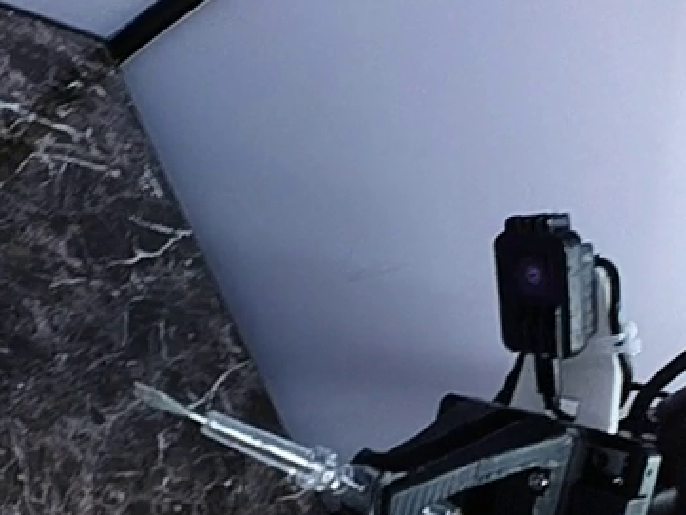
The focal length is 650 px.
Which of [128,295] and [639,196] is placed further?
[639,196]

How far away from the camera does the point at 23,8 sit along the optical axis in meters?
0.69

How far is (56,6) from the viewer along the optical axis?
73.4 centimetres

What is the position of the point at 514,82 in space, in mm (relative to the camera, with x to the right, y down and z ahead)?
(205, -208, 744)

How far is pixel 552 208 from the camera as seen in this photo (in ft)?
2.42

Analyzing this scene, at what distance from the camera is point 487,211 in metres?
0.76

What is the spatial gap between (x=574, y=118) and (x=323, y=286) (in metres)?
0.37

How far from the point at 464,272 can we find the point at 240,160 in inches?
12.98

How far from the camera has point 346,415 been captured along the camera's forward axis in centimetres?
82.3

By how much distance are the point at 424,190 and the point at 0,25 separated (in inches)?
20.82

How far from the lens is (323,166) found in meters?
0.82

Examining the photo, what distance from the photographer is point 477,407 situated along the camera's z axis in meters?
0.25

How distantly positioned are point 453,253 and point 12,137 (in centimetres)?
50.7

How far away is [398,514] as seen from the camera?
19.0 centimetres

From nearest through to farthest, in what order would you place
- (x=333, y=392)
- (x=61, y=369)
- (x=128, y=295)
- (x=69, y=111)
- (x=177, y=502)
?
(x=61, y=369) → (x=177, y=502) → (x=128, y=295) → (x=69, y=111) → (x=333, y=392)

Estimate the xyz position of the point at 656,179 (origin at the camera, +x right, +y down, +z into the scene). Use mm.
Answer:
(364, -91, 696)

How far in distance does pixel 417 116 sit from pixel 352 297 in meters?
0.24

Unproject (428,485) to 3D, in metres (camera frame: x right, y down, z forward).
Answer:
(0.027, 0.071, 0.195)

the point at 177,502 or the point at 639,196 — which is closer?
the point at 177,502

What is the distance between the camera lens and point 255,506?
631 millimetres

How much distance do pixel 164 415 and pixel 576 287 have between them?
44.3 cm

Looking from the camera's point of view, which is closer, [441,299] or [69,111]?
[69,111]

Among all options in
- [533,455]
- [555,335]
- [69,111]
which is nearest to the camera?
[533,455]
